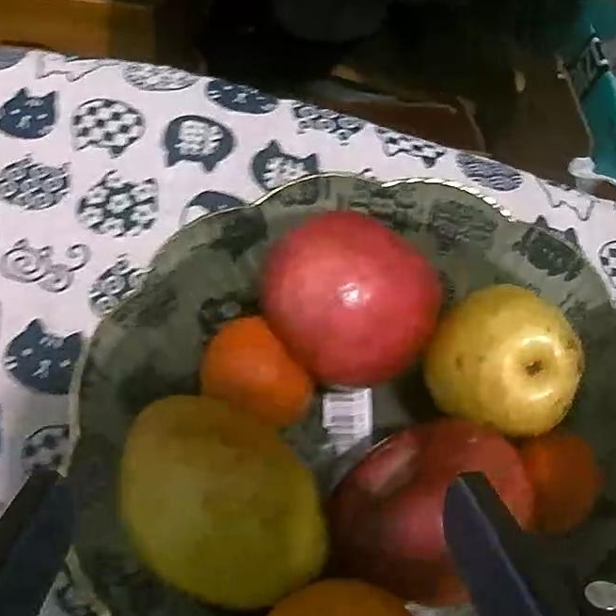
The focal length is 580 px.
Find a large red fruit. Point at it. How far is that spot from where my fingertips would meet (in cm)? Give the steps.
Where the fingertips would meet: pixel (254, 473), depth ≈ 13.1 cm
Large red fruit: pixel (349, 295), depth ≈ 20.2 cm
Ahead = object depth - fingertip depth = 20.2 - 13.1 = 7.1 cm
Right of the fingertips ≈ 3.3 cm
Down from the fingertips ≈ -4.4 cm
Distance = √(ahead² + right² + down²) = √(7.1² + 3.3² + (-4.4)²) = 9.0 cm
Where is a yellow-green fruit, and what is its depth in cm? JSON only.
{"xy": [222, 502], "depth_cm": 16.5}
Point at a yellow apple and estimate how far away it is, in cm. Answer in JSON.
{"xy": [504, 361], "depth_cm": 18.6}
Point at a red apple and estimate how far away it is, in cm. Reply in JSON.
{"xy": [401, 516], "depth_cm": 17.0}
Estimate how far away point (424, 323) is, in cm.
21.3
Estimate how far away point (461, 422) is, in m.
0.19
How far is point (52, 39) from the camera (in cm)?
66.0
